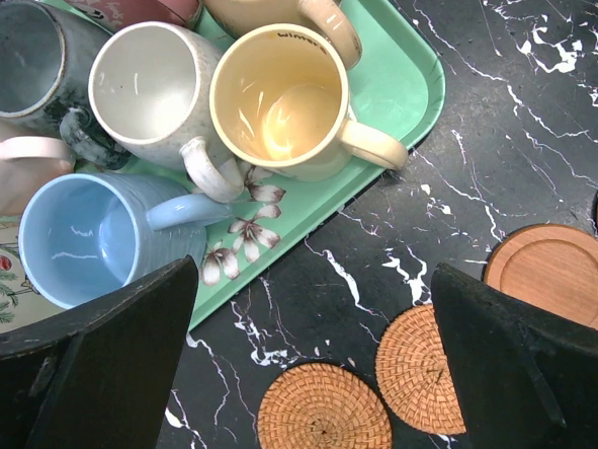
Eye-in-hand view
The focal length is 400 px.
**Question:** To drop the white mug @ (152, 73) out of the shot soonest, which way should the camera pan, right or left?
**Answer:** right

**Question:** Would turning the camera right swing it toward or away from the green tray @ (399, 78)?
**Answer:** toward

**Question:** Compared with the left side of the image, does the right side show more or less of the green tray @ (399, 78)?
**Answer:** more

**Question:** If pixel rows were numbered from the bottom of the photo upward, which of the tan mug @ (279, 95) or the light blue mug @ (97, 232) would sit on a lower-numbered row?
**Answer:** the light blue mug

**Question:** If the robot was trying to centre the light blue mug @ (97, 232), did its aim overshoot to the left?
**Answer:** no

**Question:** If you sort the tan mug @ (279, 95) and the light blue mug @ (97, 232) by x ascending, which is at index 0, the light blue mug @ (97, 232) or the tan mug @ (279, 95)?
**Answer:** the light blue mug

